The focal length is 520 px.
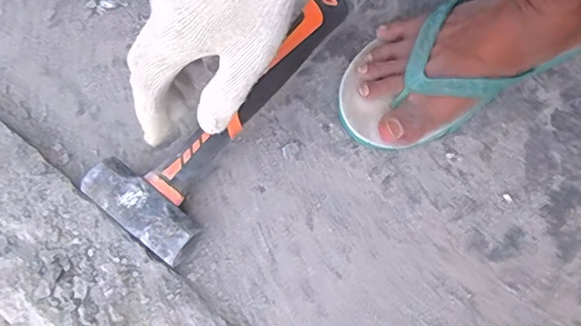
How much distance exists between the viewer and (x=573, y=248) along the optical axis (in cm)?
41.8

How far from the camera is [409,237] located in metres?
0.438

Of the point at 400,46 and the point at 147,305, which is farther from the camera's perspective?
the point at 400,46

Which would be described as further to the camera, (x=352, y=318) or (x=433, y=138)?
(x=433, y=138)

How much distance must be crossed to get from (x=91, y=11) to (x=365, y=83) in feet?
0.960

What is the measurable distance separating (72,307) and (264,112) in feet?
0.735

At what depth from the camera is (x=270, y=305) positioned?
0.427 meters

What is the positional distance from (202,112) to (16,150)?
20.3 centimetres

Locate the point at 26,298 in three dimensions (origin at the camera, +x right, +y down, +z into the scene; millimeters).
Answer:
(-208, 107, 439)

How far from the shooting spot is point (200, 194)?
18.36 inches

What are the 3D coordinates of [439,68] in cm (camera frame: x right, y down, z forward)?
(13.0, -8.3, 44.1)

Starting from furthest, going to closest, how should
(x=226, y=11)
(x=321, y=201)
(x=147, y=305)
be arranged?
(x=321, y=201) → (x=147, y=305) → (x=226, y=11)

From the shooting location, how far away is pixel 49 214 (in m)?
0.460

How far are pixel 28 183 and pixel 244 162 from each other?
0.597 ft

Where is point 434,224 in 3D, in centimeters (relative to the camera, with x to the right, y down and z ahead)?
(12.4, 5.3, 43.9)

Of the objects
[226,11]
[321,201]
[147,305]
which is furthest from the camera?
[321,201]

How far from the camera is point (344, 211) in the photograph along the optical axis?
0.451 metres

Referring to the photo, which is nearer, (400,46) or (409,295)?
(409,295)

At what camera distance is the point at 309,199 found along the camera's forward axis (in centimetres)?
45.9

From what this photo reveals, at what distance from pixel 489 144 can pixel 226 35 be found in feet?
0.842

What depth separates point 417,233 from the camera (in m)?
0.438

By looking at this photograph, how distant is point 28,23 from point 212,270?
1.060ft

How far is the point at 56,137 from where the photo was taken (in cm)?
49.6
